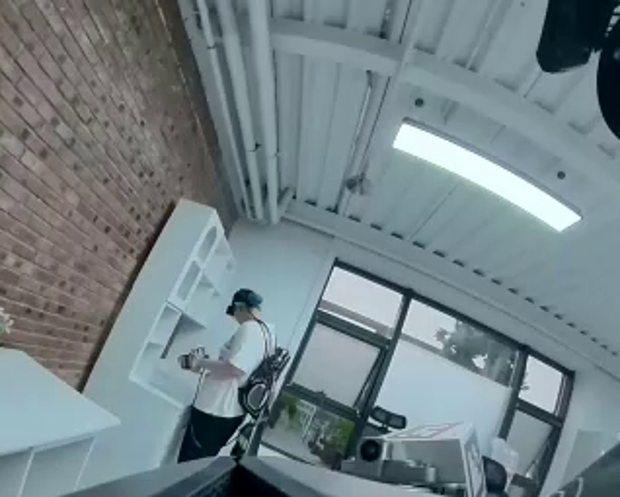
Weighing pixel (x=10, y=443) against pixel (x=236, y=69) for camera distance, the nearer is pixel (x=10, y=443).
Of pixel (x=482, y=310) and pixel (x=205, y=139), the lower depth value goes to pixel (x=205, y=139).
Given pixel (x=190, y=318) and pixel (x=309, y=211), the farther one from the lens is pixel (x=309, y=211).
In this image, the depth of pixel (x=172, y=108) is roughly 1.50 meters.
